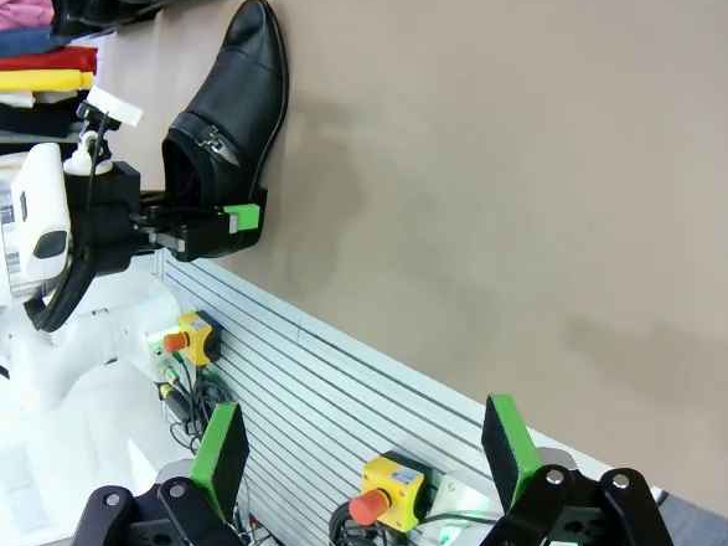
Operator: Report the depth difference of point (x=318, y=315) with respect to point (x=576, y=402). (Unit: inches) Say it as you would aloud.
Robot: Six inches.
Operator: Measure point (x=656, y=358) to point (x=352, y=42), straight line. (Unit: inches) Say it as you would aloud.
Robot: Fourteen inches.
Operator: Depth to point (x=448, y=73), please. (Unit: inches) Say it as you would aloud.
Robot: Twelve inches.
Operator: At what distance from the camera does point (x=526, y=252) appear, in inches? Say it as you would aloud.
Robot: Twelve inches.
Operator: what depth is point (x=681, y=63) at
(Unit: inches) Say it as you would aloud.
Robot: Eight inches.
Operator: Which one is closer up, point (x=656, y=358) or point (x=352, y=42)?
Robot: Point (x=656, y=358).
